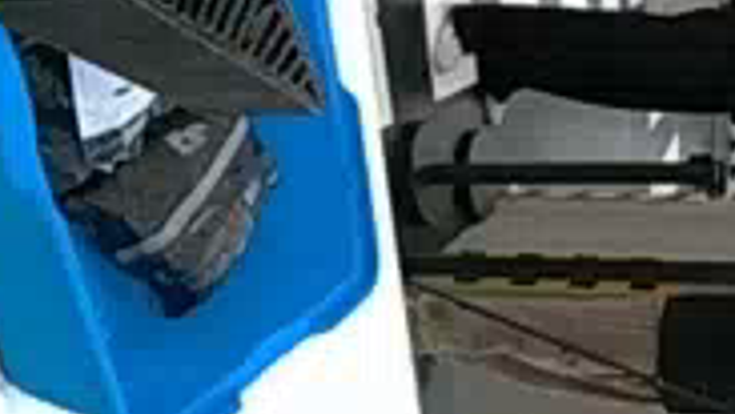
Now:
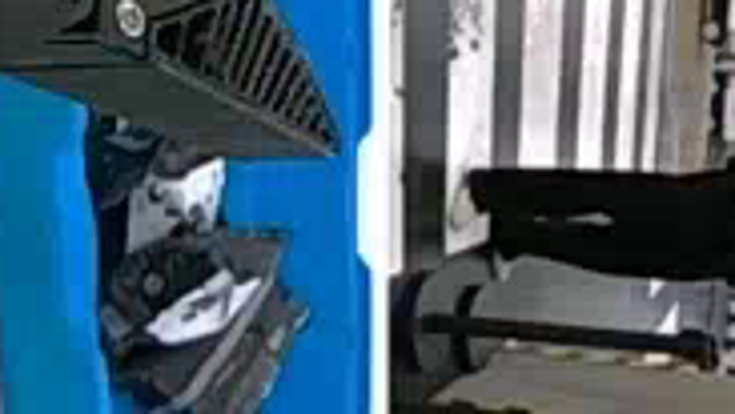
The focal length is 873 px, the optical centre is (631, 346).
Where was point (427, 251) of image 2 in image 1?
[415, 99]
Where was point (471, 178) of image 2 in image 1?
[452, 16]
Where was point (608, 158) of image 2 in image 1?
out of view
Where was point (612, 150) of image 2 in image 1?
out of view
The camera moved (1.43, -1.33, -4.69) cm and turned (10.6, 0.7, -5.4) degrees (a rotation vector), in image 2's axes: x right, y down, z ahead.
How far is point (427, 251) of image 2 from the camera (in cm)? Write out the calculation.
In image 1: (415, 99)
Lens distortion: small
Corrected for the turn = (415, 99) rotated by (-10.6, -0.7, 5.4) degrees = (428, 247)
Disparity in y = 247 − 251 = -4 px, too small to triangulate
Depth ≈ 276.4 cm
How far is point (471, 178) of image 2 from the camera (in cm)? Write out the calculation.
In image 1: (452, 16)
Lens distortion: small
Corrected for the turn = (452, 16) rotated by (-10.6, -0.7, 5.4) degrees = (473, 175)
Disparity in y = 175 − 178 = -3 px, too small to triangulate
Depth ≈ 302.4 cm
